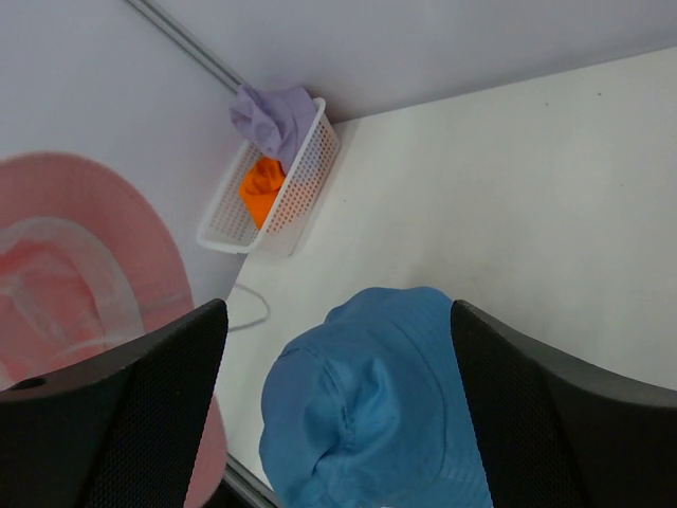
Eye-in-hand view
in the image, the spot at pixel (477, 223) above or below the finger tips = above
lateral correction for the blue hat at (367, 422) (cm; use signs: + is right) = 1.8
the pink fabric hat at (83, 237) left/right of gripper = left
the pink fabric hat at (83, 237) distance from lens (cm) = 25.8
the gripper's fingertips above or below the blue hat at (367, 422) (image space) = above
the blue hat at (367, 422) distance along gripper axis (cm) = 1.2
